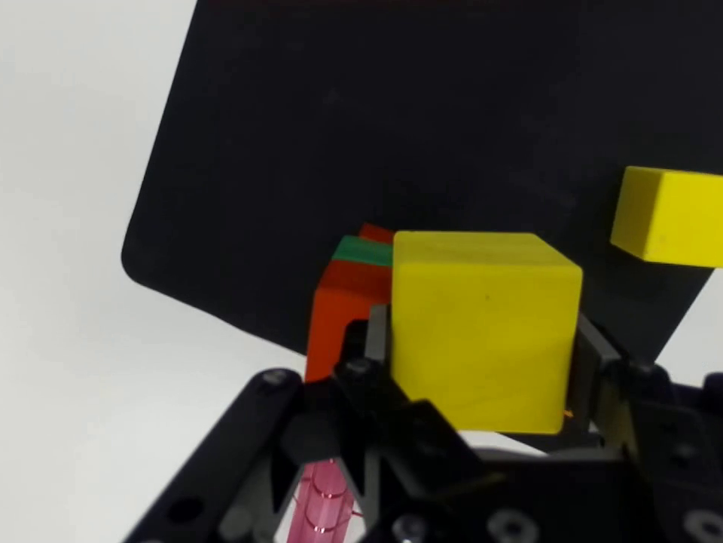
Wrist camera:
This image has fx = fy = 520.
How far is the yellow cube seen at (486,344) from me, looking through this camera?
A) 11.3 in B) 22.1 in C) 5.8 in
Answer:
C)
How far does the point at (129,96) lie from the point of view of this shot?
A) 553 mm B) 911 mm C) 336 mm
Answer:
C)
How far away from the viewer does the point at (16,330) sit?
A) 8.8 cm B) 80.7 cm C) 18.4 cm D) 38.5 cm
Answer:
D)
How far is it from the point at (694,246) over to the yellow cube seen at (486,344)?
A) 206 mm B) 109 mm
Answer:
A)
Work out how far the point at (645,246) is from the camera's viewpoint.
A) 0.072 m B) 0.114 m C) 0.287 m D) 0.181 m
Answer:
C)
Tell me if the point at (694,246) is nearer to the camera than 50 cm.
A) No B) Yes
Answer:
B)
